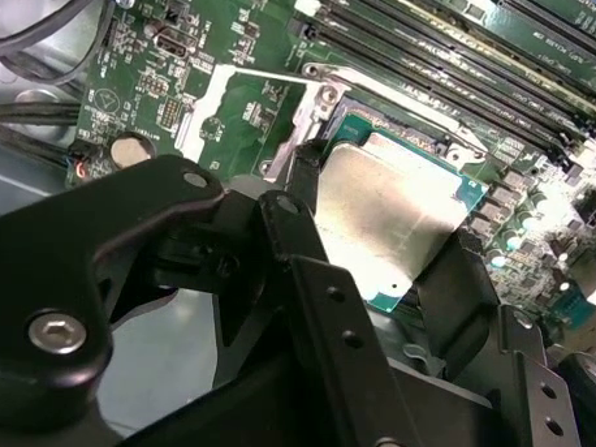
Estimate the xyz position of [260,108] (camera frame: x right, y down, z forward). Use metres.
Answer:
(-0.018, -0.056, 0.258)

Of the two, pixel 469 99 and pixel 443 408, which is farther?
pixel 469 99

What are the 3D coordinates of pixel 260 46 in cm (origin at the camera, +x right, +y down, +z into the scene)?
(-1.7, -8.1, 24.2)

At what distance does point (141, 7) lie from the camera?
0.782 feet

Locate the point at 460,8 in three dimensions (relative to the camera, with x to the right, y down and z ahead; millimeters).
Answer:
(72, -95, 224)

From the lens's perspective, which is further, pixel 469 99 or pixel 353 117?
pixel 469 99

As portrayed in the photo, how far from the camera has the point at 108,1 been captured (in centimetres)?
23.5

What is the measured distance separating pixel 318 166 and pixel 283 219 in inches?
1.41

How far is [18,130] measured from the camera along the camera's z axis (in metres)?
0.296

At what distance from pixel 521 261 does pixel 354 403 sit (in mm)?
256

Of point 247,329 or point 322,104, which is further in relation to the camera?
point 322,104

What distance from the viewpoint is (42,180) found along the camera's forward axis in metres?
0.293

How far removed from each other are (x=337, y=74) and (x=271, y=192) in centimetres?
13.7

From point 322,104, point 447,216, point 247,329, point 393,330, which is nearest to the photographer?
point 247,329

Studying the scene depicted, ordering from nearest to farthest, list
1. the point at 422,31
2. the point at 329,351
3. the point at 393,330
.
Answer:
the point at 329,351, the point at 422,31, the point at 393,330

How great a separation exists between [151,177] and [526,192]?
8.84 inches

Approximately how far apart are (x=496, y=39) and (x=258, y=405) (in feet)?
0.702

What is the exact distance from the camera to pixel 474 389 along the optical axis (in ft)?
0.347

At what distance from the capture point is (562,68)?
9.17 inches

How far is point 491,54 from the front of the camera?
231mm

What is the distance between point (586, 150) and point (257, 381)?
0.720 ft

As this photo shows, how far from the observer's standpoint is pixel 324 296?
3.41 inches

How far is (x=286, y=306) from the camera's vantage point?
0.290ft
